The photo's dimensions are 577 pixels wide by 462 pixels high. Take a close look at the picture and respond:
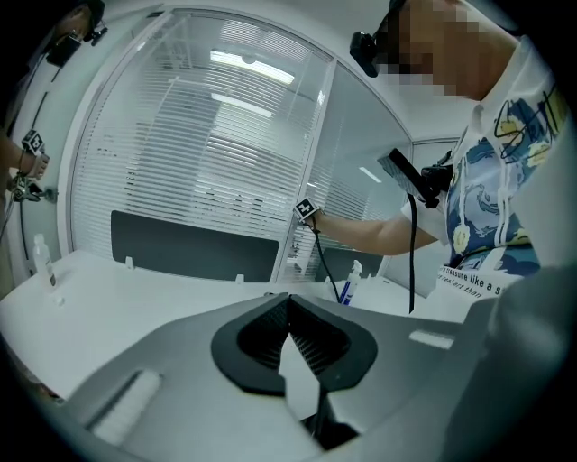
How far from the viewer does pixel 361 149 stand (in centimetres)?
81.7

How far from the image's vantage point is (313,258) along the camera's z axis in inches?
32.03

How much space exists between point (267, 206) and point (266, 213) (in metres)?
0.035

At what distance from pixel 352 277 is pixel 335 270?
0.838 ft

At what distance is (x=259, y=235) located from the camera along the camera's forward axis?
0.652 metres

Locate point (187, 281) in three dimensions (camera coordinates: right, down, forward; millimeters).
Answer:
(-442, 237, 496)

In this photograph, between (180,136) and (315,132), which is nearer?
(180,136)

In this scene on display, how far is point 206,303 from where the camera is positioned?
1.410 ft

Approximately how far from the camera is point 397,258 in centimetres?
120.2

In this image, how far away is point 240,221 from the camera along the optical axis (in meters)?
0.607

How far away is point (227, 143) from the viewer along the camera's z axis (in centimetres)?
51.6

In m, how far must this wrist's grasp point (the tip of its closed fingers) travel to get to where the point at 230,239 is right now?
0.536

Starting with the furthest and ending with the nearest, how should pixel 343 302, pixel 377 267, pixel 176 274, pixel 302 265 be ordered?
1. pixel 377 267
2. pixel 302 265
3. pixel 343 302
4. pixel 176 274

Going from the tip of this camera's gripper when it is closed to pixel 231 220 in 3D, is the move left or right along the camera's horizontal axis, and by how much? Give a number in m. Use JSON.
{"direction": "left", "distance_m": 0.267}

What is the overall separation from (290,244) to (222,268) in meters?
0.365

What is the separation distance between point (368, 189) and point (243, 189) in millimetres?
866

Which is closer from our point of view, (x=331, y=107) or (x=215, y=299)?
(x=215, y=299)

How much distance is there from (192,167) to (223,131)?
20.9cm

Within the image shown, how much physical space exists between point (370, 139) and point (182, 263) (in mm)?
1429

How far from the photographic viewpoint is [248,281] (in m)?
0.650

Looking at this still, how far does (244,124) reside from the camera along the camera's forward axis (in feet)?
1.726

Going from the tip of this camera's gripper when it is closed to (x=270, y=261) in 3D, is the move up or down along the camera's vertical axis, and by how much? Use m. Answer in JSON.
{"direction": "down", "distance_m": 0.116}

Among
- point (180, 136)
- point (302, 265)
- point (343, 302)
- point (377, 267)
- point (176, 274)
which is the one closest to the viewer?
point (180, 136)

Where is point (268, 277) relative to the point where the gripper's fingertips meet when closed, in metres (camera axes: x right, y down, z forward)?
(-0.115, 0.208, 0.582)

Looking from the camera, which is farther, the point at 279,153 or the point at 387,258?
the point at 387,258

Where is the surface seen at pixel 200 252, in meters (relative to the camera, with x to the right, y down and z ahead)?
(-0.384, 0.105, 0.531)

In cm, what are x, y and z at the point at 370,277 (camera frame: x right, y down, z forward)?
(78.6, 47.0, 113.9)
